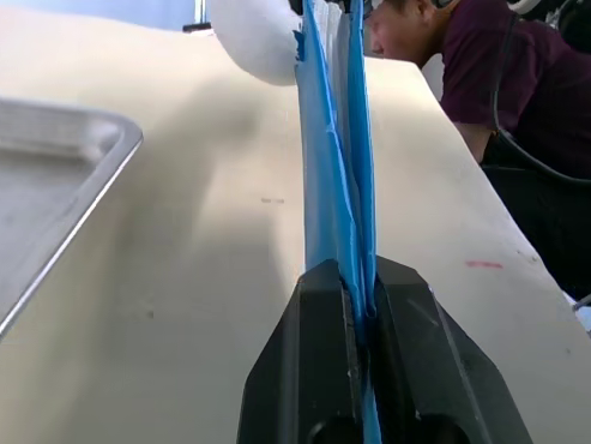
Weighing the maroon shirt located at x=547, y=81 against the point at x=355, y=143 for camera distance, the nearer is the point at x=355, y=143.
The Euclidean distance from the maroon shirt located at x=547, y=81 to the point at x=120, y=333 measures 0.856 meters.
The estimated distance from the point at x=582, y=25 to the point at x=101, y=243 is 0.345 meters.
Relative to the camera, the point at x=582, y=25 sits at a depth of 0.324 meters.
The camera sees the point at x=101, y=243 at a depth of 0.231 meters.
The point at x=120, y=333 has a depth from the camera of 0.183 meters.
